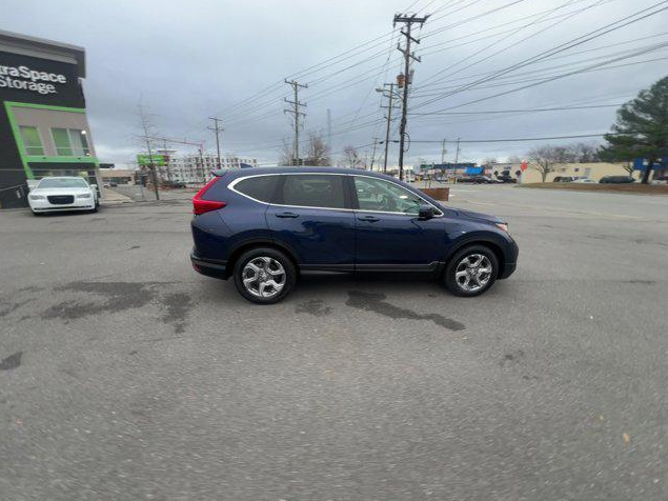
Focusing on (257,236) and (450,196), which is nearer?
(257,236)

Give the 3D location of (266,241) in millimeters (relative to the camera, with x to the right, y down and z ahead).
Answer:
(-821, -111, 3943)

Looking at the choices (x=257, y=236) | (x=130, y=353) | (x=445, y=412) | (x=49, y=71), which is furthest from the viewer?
(x=49, y=71)

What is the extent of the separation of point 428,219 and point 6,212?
19.3 metres

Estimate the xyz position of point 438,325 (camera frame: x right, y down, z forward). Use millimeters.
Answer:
(1137, 818, 3514)

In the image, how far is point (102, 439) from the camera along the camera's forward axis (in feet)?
6.71

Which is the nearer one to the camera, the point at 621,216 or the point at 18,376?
the point at 18,376

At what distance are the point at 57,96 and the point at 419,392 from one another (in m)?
32.6

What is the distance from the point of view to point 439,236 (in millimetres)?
4114

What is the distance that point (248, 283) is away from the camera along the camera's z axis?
401cm

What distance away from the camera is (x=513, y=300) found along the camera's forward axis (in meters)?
4.24

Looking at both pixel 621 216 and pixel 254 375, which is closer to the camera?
pixel 254 375

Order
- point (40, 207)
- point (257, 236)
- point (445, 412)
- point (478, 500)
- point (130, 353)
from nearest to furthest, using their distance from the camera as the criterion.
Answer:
point (478, 500) → point (445, 412) → point (130, 353) → point (257, 236) → point (40, 207)

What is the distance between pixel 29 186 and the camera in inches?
648

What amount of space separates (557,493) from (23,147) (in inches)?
1251

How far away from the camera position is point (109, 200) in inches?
956

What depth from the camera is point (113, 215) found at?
42.9 ft

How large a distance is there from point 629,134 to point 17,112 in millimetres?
59731

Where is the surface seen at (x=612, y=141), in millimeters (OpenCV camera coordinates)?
(34667, -13549, 39938)

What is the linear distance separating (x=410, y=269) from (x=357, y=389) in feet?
6.75

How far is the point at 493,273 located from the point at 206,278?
4.16 meters

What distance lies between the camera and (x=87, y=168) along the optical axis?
26.1 m

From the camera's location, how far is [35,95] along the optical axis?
74.6ft
